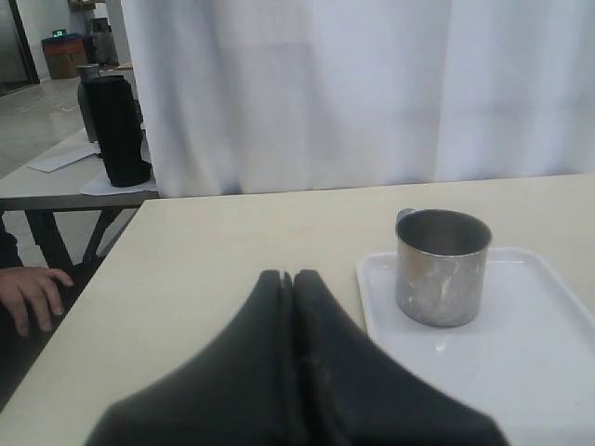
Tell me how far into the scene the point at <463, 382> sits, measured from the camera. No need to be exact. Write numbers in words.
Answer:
fifteen inches
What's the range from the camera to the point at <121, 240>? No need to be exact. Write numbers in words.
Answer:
twenty-five inches
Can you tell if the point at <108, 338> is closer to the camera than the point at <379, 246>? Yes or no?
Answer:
yes
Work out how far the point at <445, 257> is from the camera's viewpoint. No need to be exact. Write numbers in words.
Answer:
fifteen inches
